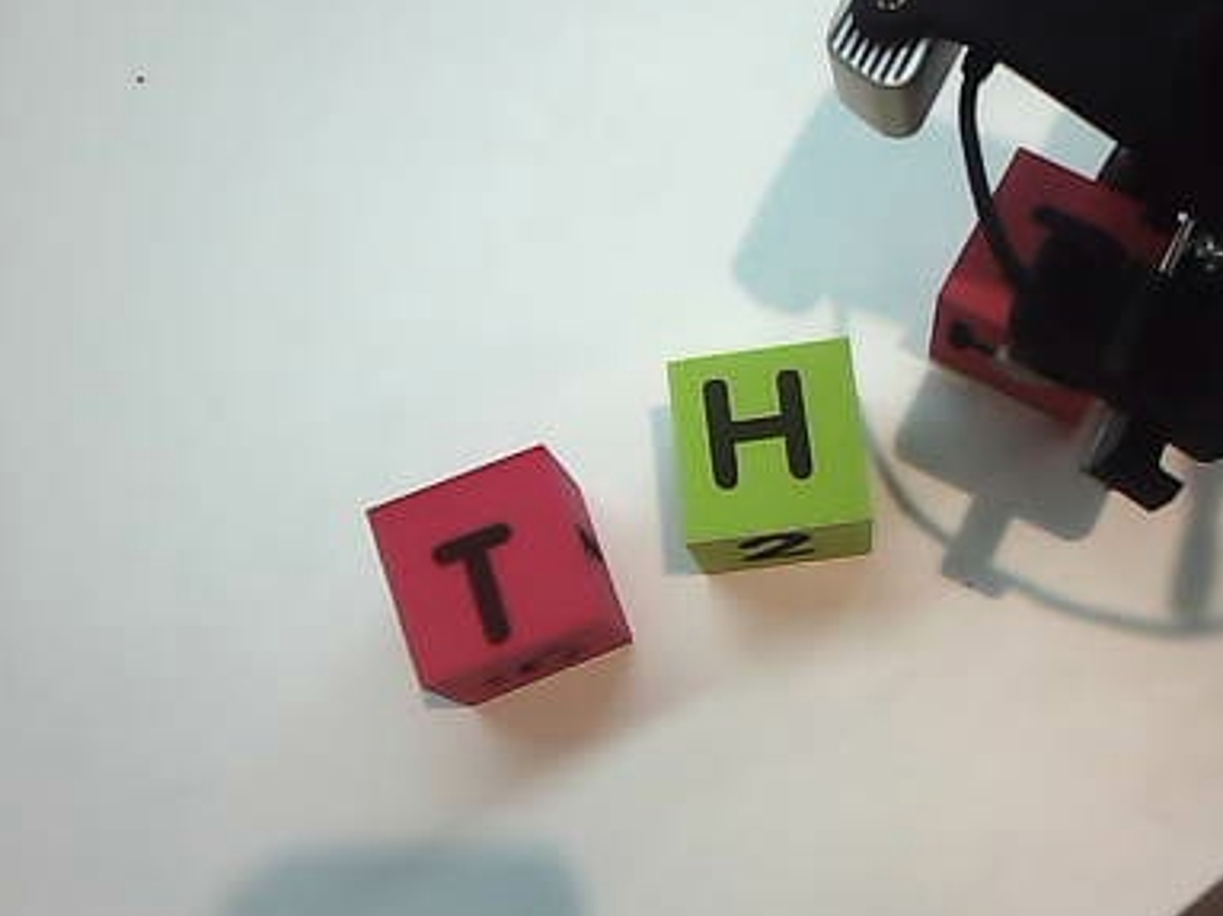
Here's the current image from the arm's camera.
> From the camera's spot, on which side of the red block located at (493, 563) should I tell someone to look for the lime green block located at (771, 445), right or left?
Right
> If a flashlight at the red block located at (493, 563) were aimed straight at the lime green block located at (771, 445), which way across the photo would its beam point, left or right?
Right
